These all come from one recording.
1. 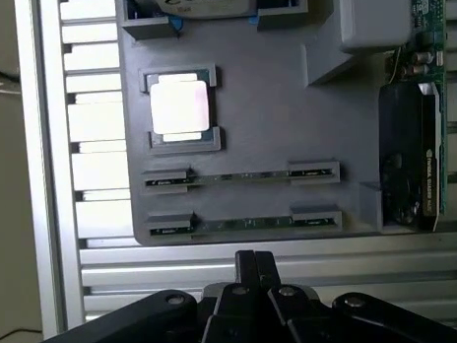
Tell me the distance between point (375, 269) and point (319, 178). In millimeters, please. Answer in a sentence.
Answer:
In the real scene, point (375, 269) and point (319, 178) are separated by 97 mm, point to point.
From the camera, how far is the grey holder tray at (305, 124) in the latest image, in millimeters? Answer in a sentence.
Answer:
The depth at the grey holder tray at (305, 124) in the latest image is 299 mm.
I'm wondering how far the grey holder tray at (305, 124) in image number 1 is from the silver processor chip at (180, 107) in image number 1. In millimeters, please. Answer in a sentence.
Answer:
In the real scene, the silver processor chip at (180, 107) in image number 1 and the grey holder tray at (305, 124) in image number 1 are separated by 97 mm, point to point.
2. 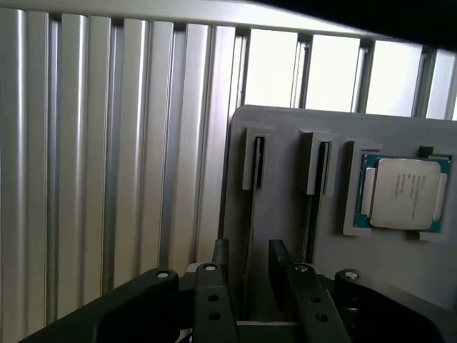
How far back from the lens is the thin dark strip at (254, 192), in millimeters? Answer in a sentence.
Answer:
The z-distance from the camera to the thin dark strip at (254, 192) is 154 mm.
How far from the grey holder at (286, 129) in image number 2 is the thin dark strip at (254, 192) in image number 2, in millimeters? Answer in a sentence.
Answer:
The grey holder at (286, 129) in image number 2 lies at a distance from the thin dark strip at (254, 192) in image number 2 of about 51 mm.
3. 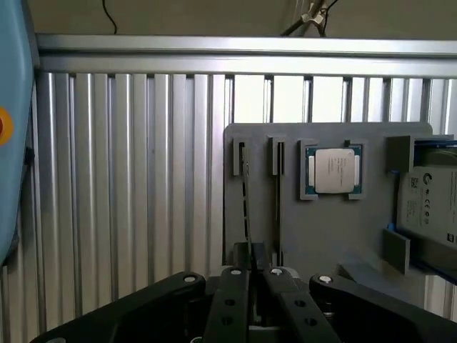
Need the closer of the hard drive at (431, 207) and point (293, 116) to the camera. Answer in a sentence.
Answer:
The nearer to the camera, of the hard drive at (431, 207) and point (293, 116), is the hard drive at (431, 207).
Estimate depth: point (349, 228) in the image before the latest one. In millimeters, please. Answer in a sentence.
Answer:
The z-distance from the camera to point (349, 228) in the image before the latest one is 173 mm.
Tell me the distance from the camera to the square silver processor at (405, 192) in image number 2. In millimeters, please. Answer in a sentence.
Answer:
The distance between the lens and the square silver processor at (405, 192) in image number 2 is 166 mm.
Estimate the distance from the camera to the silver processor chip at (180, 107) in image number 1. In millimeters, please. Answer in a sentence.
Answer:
The silver processor chip at (180, 107) in image number 1 has a depth from the camera of 287 mm.
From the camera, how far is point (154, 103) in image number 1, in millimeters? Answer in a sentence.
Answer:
The image puts point (154, 103) in image number 1 at a depth of 287 mm.
